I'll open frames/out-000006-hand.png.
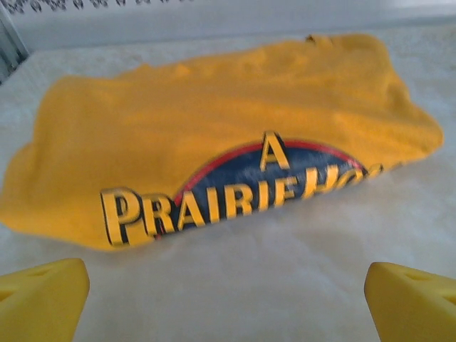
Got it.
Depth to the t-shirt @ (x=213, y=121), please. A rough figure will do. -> 0.18 m
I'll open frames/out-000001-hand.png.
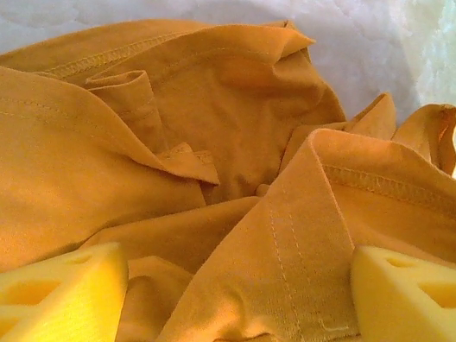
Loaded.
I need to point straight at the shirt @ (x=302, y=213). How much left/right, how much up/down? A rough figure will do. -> right by 0.02 m, then up by 0.01 m
